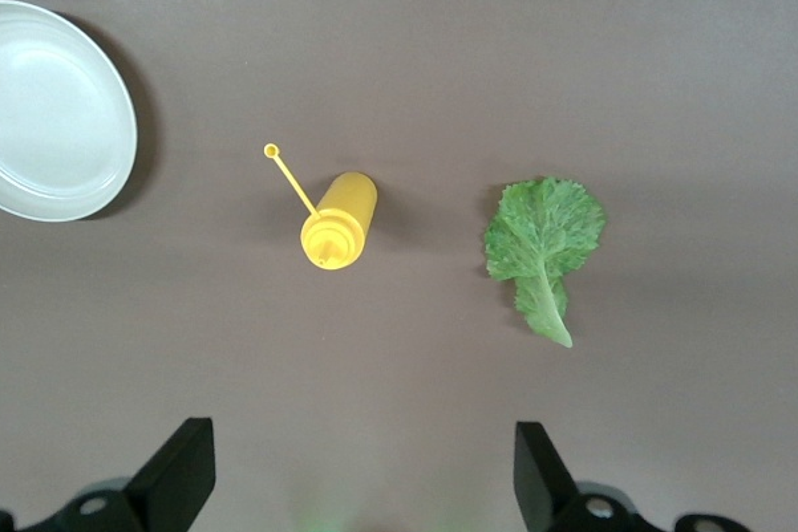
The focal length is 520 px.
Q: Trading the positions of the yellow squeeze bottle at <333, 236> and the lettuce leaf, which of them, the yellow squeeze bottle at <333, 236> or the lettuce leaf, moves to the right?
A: the yellow squeeze bottle
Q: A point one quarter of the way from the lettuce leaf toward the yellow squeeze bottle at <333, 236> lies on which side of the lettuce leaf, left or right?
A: left
